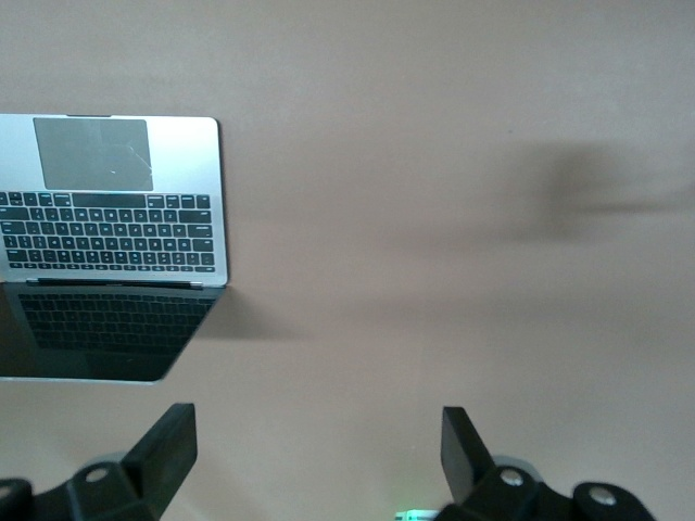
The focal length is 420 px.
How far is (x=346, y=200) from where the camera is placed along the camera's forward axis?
528 millimetres

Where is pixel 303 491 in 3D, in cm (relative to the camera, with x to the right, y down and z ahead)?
(-7.3, 36.0, 65.5)

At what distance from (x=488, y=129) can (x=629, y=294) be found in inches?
11.75

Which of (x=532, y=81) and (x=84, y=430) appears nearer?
(x=532, y=81)

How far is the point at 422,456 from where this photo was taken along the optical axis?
0.636m

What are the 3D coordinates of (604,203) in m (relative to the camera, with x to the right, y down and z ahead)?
(0.322, -0.074, 0.528)

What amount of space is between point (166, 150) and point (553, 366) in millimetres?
589

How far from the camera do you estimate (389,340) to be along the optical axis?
0.582 m

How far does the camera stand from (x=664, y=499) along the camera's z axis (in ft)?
2.147

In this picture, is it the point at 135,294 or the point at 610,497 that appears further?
the point at 135,294

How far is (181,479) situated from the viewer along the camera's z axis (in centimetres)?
13.8

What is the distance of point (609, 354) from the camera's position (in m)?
0.586

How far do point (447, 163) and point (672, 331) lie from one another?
397 millimetres

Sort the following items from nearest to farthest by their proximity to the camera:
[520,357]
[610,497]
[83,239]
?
[610,497] → [83,239] → [520,357]

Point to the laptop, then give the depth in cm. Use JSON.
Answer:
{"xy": [109, 217], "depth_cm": 53.0}

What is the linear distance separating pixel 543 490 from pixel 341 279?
46.0cm

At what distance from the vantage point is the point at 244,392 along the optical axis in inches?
23.90

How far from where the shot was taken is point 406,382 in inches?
23.64
